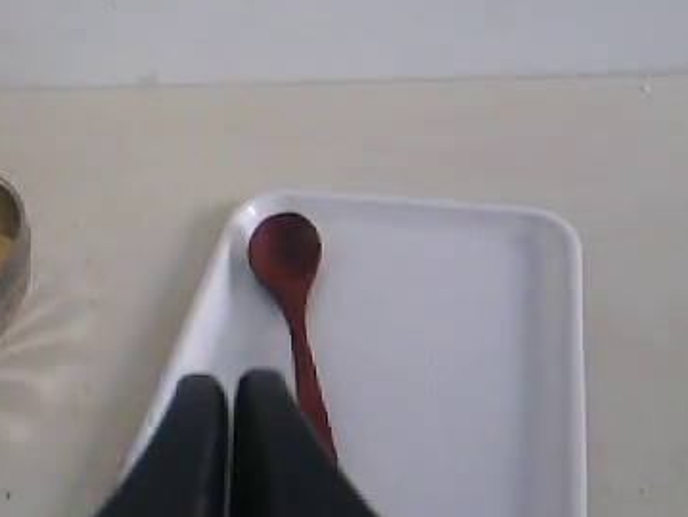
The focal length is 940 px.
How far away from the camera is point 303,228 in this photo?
0.541 meters

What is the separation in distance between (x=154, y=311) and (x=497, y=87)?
299 millimetres

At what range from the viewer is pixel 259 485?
0.298 feet

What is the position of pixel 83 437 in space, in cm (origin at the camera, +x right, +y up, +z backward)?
(-12.8, -8.8, -46.1)

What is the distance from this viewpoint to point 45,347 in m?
0.507

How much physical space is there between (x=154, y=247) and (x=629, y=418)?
276 millimetres

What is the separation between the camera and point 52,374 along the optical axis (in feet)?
1.615

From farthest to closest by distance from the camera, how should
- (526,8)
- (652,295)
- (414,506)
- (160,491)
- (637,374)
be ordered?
(526,8) > (652,295) > (637,374) > (414,506) > (160,491)

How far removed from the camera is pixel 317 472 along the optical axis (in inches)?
3.66

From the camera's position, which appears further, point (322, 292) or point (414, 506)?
point (322, 292)

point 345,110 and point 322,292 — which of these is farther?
point 345,110

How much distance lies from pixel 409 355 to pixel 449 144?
0.185 metres

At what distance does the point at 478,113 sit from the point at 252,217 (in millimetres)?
182

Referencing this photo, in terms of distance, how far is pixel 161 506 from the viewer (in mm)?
84

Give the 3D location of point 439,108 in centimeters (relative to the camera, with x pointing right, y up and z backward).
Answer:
(6.6, 10.4, -65.6)

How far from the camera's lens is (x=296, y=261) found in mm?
528

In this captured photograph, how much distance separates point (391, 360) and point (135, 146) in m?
0.267

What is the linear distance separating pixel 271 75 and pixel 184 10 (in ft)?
0.262

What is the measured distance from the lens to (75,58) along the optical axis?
691 millimetres

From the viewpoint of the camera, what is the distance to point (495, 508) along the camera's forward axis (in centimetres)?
42.4

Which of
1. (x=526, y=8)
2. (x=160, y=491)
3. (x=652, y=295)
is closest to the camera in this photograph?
(x=160, y=491)

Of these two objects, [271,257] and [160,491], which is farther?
[271,257]

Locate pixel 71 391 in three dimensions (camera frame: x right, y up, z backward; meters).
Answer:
(-0.140, -0.069, -0.483)
